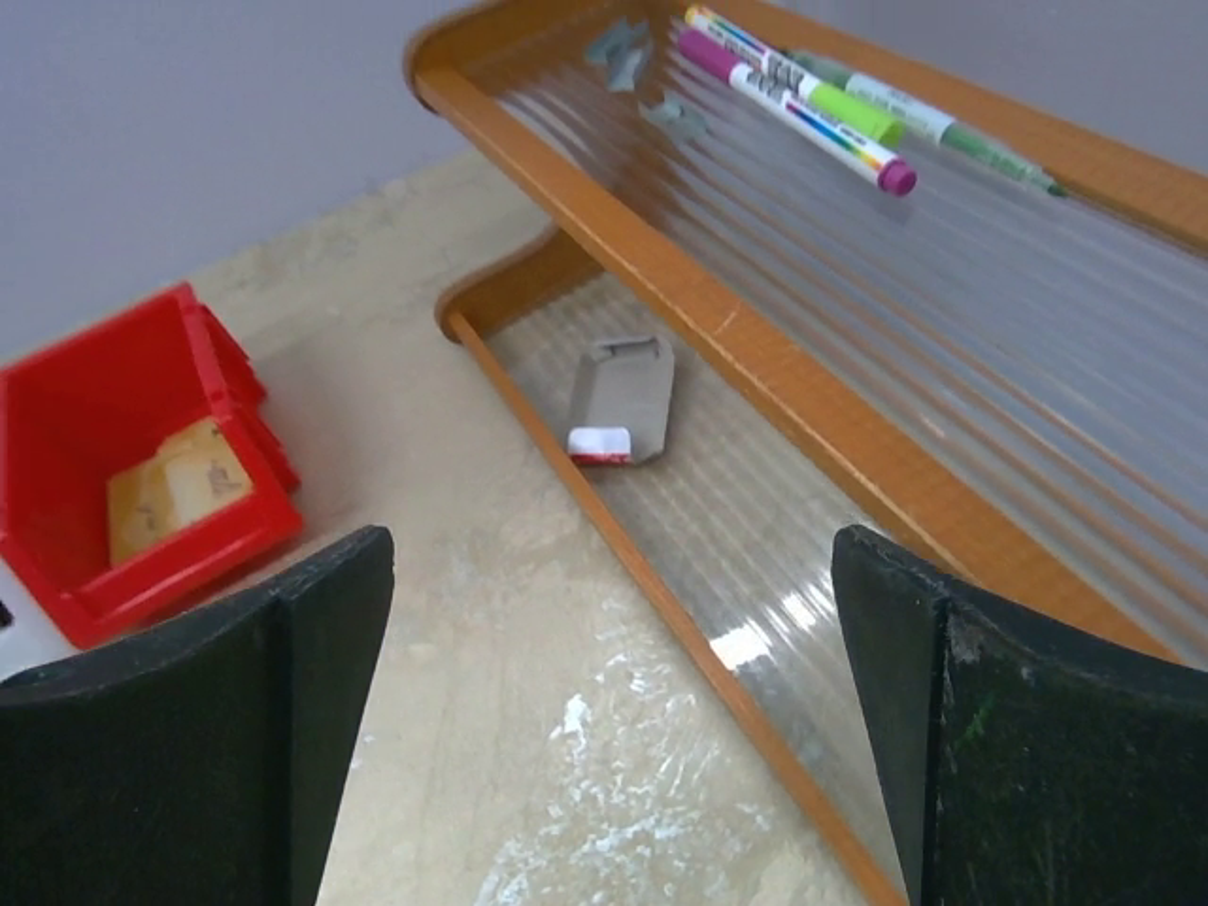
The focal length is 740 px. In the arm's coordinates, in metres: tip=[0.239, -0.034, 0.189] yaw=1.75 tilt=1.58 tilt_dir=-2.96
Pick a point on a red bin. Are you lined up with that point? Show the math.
Red bin: at (89, 406)
Where the gripper would land if lowered straight down: (715, 791)
Offset right in the picture ≈ -0.354 m
Offset up in the picture ≈ 0.226 m
Picture right, in the arm's axes = (cos(yaw), sin(yaw)) = (cos(1.75), sin(1.75)) = (-0.178, 0.984)
Picture up, in the arm's axes = (-sin(yaw), cos(yaw)) = (-0.984, -0.178)
Move = offset right · picture right + offset up · picture up = -0.354 · (-0.178, 0.984) + 0.226 · (-0.984, -0.178) = (-0.159, -0.389) m
New position = tip + move = (0.239, -0.034) + (-0.159, -0.389) = (0.080, -0.423) m
Length of the move = √((-0.159)² + (-0.389)²) = 0.420 m
Lined up (within 0.02 m)? 0.420 ≥ 0.02, so no
